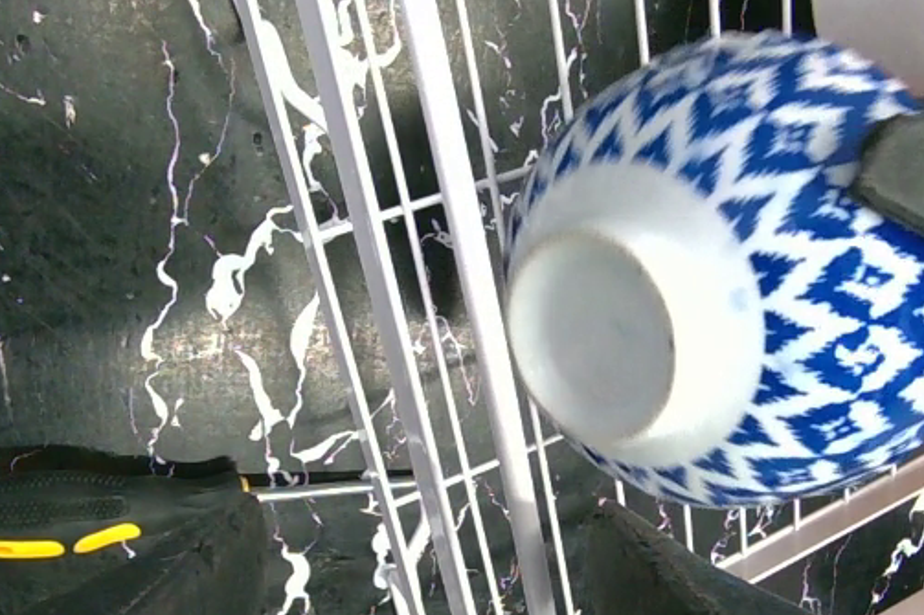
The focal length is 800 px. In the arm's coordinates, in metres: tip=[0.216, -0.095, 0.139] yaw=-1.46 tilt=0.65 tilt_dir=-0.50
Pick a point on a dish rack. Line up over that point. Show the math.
Dish rack: at (366, 17)
Spot straight below the gripper: (273, 345)
Gap right in the image: about 0.027 m
Gap up in the image: about 0.096 m
Image right, in the arm's axes = (cos(yaw), sin(yaw)) = (cos(-1.46), sin(-1.46)) = (0.111, -0.994)
Image up, in the arm's axes = (-sin(yaw), cos(yaw)) = (0.994, 0.111)
Move = gap right * image right + gap up * image up = 0.027 * (0.111, -0.994) + 0.096 * (0.994, 0.111) = (0.098, -0.016) m
Target = tip + move = (0.216, -0.095) + (0.098, -0.016) = (0.314, -0.111) m
Length of the move = sqrt(0.098^2 + (-0.016)^2) = 0.099 m
Lined up to begin with (within 0.02 m)? 0.099 >= 0.02, so no
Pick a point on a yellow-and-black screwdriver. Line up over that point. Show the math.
Yellow-and-black screwdriver: at (24, 516)
Spot straight below the gripper: (273, 345)
Gap right in the image: about -0.077 m
Gap up in the image: about -0.036 m
Image right, in the arm's axes = (cos(yaw), sin(yaw)) = (cos(-1.46), sin(-1.46)) = (0.111, -0.994)
Image up, in the arm's axes = (-sin(yaw), cos(yaw)) = (0.994, 0.111)
Move = gap right * image right + gap up * image up = -0.077 * (0.111, -0.994) + (-0.036) * (0.994, 0.111) = (-0.044, 0.073) m
Target = tip + move = (0.216, -0.095) + (-0.044, 0.073) = (0.172, -0.022) m
Length of the move = sqrt((-0.044)^2 + 0.073^2) = 0.085 m
Lined up to begin with (within 0.02 m)? 0.085 >= 0.02, so no
